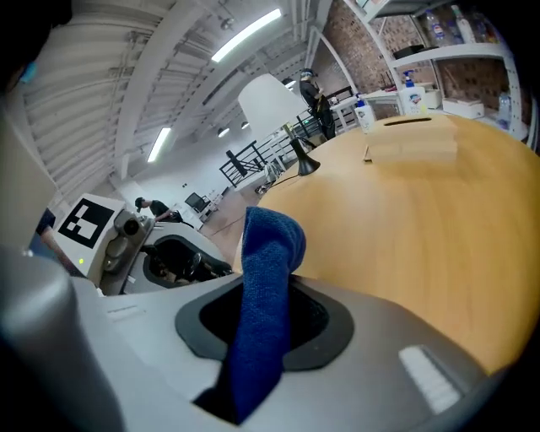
In this photo, of the surface at (221, 127) and the blue cloth at (265, 278), the one closer to the camera is the blue cloth at (265, 278).
The camera is separated from the surface at (224, 222) by 2.8 m.
Along the camera's viewing axis, the surface at (241, 198) is 3.3 m out.
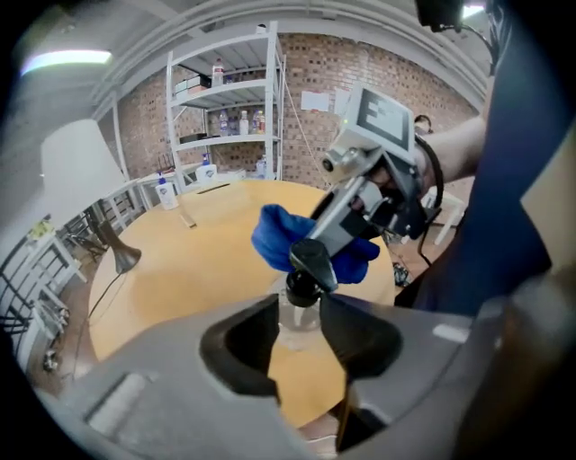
In this photo, of the surface at (197, 165) and the surface at (350, 133), the one closer to the camera is the surface at (350, 133).
The camera is separated from the surface at (219, 161) by 1.5 m.
Along the camera's viewing axis, the surface at (185, 185) is 1.2 m out.
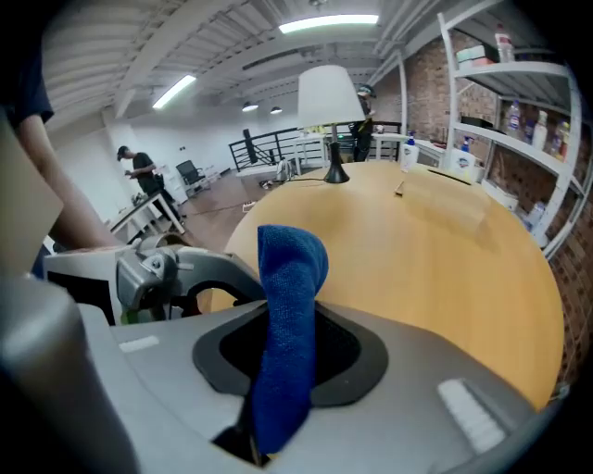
In this photo, of the surface at (196, 195) and the blue cloth at (288, 278), the one closer to the camera is the blue cloth at (288, 278).
The camera is separated from the surface at (399, 148) by 2.3 m.
Along the camera's viewing axis, the surface at (197, 147) is 3.3 m out.
